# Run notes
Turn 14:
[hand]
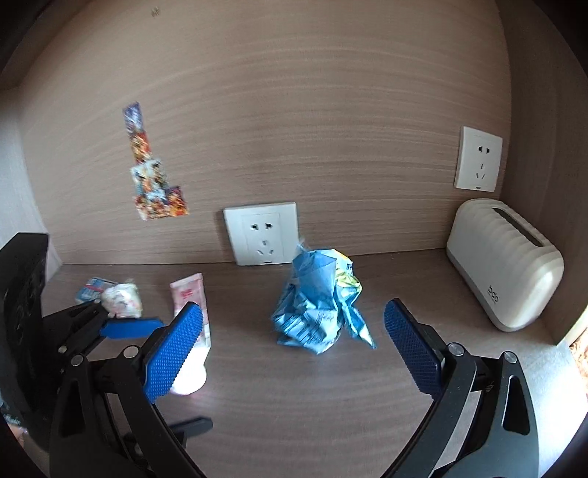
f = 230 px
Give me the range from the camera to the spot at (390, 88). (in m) 0.182
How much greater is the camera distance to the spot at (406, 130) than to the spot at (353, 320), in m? 0.040
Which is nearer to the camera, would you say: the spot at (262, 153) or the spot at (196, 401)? spot at (196, 401)
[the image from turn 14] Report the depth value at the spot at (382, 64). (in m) 0.167
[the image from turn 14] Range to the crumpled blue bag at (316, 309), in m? 0.156
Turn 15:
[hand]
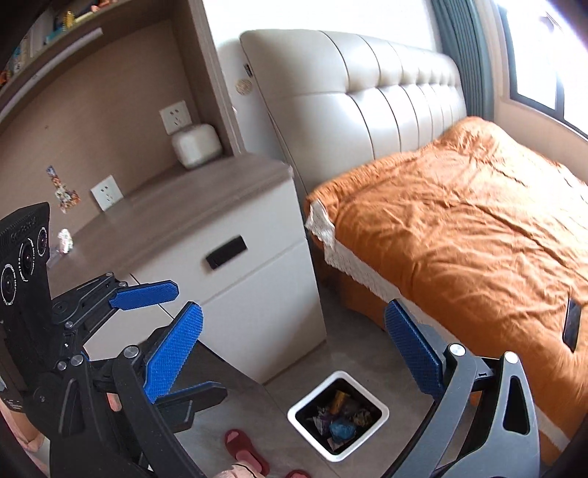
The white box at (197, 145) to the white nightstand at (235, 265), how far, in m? 0.312
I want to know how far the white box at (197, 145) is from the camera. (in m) 0.479
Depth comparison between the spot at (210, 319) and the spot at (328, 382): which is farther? spot at (328, 382)
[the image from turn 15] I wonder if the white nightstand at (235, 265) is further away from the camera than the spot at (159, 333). Yes.
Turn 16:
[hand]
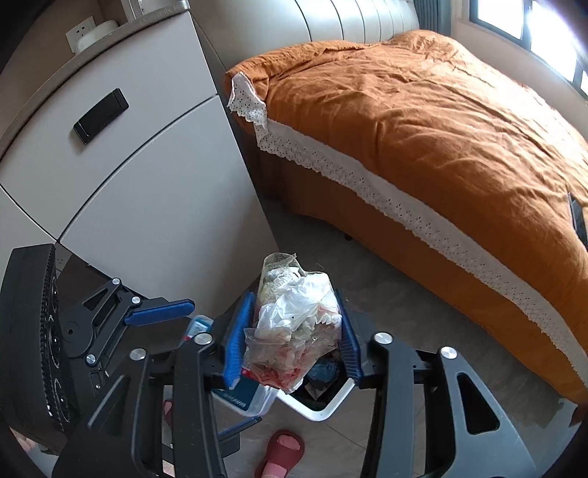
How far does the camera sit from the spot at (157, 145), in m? 0.255
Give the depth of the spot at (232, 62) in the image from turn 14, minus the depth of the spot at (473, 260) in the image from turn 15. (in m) -0.276
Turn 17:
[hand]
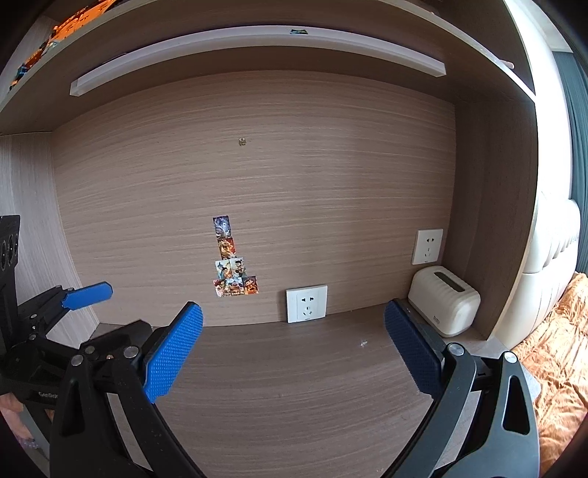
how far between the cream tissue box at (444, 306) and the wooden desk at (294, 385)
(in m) 0.326
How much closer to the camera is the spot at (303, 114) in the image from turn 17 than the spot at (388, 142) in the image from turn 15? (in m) 0.432
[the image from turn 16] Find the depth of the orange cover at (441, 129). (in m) 0.329
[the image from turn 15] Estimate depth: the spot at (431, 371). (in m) 0.061
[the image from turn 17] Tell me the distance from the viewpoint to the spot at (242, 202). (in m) 0.369
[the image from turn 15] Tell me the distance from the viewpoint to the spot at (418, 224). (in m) 0.571
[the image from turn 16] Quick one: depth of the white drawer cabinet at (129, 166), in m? 0.236
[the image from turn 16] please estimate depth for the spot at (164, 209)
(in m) 0.324
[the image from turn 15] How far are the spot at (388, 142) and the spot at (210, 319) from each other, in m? 0.840
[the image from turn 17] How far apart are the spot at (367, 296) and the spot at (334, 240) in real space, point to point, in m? 0.169
